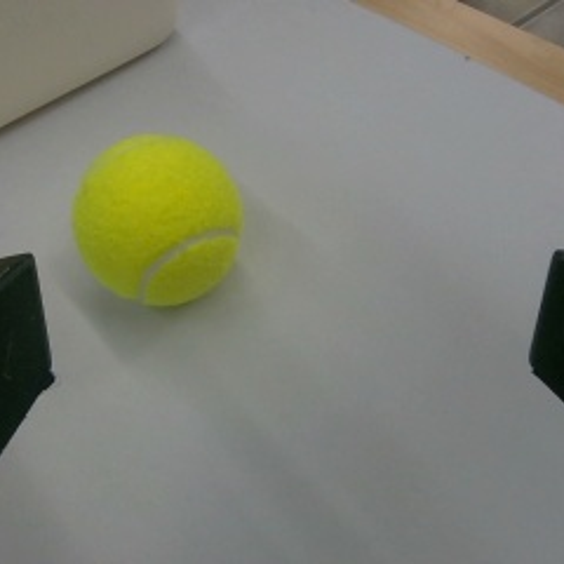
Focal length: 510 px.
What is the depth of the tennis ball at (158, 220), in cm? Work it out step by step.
True size ≈ 6.3 cm
Edge pixels: (158, 135), (158, 304)
Apparent size = 304 - 135 = 169 px
Depth = focal length · true size / apparent size = 510 · 6.3 / 169 = 19.0 cm
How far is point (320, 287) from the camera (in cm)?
22.9
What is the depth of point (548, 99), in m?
0.31
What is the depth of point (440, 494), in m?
0.18
